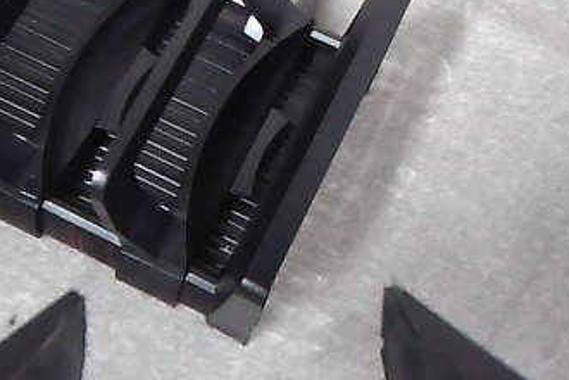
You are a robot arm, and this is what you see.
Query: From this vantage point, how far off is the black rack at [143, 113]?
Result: 8.3 inches
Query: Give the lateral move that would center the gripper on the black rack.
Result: Left: 1.0 inches
